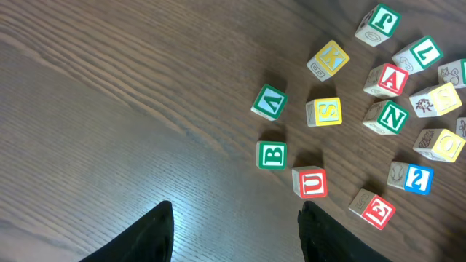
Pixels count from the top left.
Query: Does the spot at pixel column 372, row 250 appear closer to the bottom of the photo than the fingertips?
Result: Yes.
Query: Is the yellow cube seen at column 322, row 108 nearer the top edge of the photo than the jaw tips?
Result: Yes.
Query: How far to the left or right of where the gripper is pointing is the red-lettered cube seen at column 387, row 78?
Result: For the red-lettered cube seen at column 387, row 78: 17.3 cm to the right.
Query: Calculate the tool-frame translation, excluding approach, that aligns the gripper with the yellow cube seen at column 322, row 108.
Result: The alignment correction needed for the yellow cube seen at column 322, row 108 in gripper coordinates is 9.8 cm to the right and 2.1 cm down.
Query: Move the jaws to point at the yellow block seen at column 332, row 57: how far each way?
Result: The offset is 11.0 cm to the right and 3.0 cm up.
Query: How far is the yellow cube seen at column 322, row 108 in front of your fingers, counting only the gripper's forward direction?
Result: Looks like 17.6 cm.
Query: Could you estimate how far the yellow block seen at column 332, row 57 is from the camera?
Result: Its depth is about 26.3 cm.
